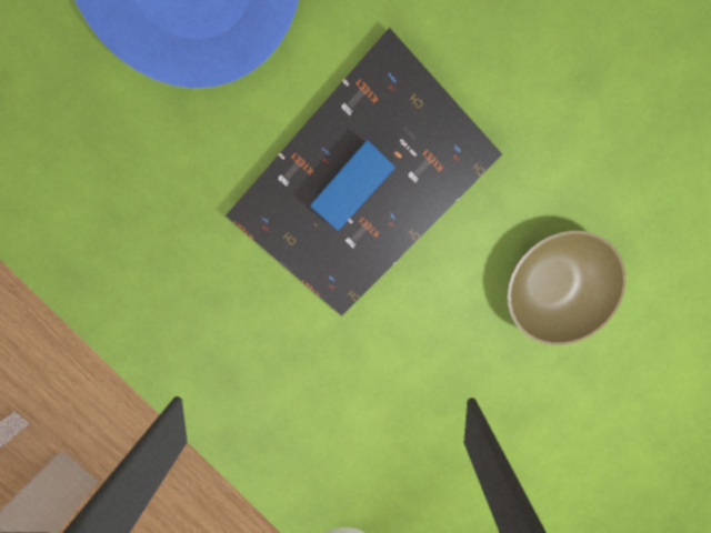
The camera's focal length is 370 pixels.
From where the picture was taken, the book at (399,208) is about 37.0 centimetres away.
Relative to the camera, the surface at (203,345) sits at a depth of 41.4 centimetres.
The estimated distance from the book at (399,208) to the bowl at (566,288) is 21.3 centimetres.
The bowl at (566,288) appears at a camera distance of 41.2 centimetres.
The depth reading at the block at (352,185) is 33.8 centimetres.
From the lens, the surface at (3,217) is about 37.0 centimetres away.
